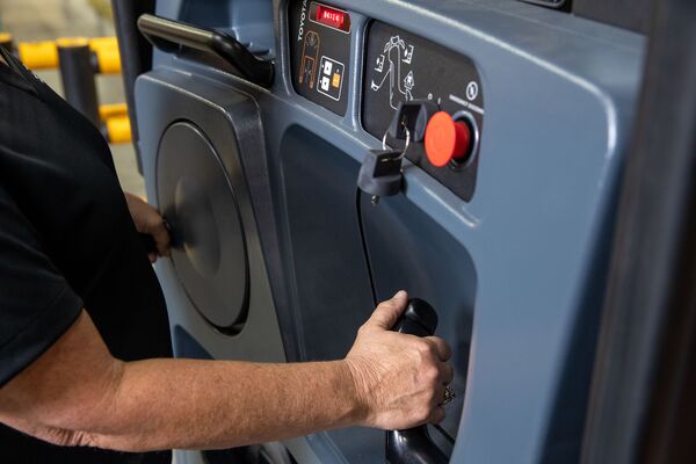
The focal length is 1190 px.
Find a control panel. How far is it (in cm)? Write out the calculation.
Location: (429, 86)
Endpoints: (374, 21), (473, 190)
Apparent span = sqrt((473 - 374)**2 + (190 - 21)**2) = 196 px
Real span ~ 16.7 cm
Depth = focal length * real span / apparent span = 1190 * 16.7 / 196 = 101.4 cm
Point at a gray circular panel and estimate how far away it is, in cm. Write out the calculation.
Location: (203, 226)
Endpoints: (178, 124), (229, 328)
Apparent span = sqrt((229 - 178)**2 + (328 - 124)**2) = 210 px
Real span ~ 25.8 cm
Depth = focal length * real span / apparent span = 1190 * 25.8 / 210 = 146.2 cm
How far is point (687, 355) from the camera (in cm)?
72.8
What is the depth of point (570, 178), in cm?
86.2
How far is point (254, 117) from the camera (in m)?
1.300
